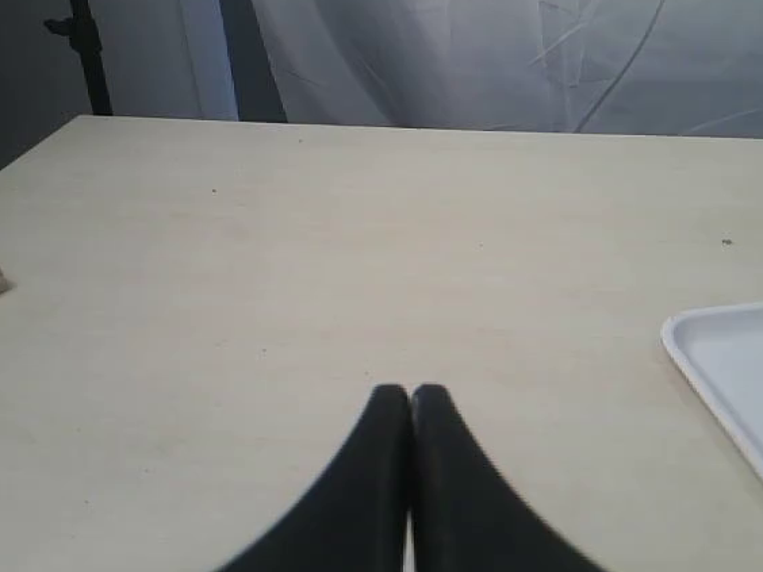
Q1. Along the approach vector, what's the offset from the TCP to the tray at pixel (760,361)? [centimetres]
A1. 22.7

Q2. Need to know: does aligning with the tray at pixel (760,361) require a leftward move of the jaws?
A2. No

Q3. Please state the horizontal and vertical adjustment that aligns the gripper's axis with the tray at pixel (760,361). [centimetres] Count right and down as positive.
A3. 19.5, 11.4

